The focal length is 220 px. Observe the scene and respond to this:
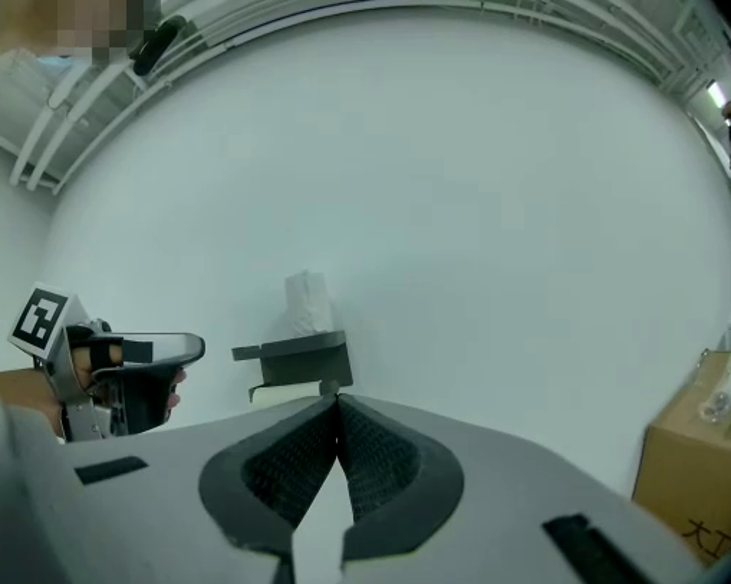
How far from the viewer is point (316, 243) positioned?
0.408 meters

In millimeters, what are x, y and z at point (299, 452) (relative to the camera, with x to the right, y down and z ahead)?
(-26, 66, 74)

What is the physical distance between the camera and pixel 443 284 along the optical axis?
0.385 meters

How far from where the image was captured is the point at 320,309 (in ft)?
1.034

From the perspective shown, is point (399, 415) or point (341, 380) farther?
point (341, 380)

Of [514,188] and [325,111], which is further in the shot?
[325,111]

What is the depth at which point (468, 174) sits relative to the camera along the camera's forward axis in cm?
42.5

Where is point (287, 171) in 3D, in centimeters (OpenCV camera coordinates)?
(-17.4, -28.0, 44.2)

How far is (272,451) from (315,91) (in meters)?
0.794

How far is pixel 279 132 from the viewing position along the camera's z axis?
1.531 ft

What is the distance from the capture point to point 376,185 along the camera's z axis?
0.425 metres

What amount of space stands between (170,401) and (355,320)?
29.5 cm

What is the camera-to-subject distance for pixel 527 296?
375mm

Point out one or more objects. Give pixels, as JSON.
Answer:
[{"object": "holder", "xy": [299, 353]}]

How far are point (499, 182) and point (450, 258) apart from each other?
9.04 inches

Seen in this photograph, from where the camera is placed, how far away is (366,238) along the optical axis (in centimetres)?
40.5

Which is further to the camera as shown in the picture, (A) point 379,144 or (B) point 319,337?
(A) point 379,144

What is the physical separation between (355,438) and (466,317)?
1.111 feet
